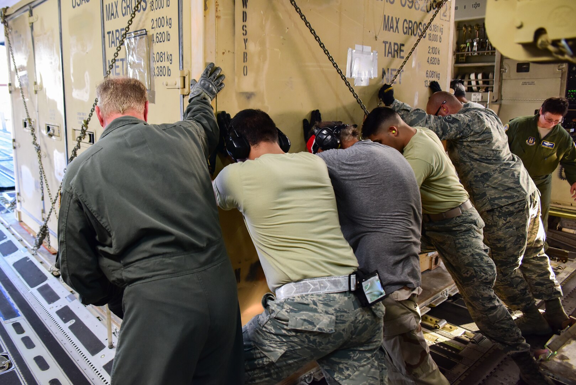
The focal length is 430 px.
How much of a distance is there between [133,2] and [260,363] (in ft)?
8.54

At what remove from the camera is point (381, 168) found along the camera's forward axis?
230cm

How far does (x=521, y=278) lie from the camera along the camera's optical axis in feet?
12.5

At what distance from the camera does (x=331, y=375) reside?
2135 millimetres

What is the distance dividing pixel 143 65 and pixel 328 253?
6.46 feet

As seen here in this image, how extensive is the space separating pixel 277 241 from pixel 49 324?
2606mm

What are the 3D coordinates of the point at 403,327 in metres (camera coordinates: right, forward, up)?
(0.68, 2.53, -0.79)

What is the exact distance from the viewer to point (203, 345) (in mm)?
1900

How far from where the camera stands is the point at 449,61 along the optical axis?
15.0ft

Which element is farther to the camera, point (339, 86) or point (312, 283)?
point (339, 86)

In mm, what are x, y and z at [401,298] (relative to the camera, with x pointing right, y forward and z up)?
(633, 2412, -591)

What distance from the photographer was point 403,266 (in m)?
2.40

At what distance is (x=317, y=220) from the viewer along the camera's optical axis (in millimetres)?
2092

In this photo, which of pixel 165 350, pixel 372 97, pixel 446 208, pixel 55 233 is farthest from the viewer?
pixel 55 233

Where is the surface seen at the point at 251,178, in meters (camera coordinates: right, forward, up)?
(-0.17, 2.07, 0.07)

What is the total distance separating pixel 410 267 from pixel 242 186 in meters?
1.07

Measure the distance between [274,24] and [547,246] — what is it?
188 inches

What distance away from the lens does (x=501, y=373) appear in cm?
337

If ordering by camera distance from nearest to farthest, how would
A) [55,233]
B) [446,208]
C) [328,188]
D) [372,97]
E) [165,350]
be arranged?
[165,350] < [328,188] < [446,208] < [372,97] < [55,233]

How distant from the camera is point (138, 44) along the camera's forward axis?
3064 millimetres

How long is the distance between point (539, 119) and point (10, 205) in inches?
280

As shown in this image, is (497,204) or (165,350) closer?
(165,350)
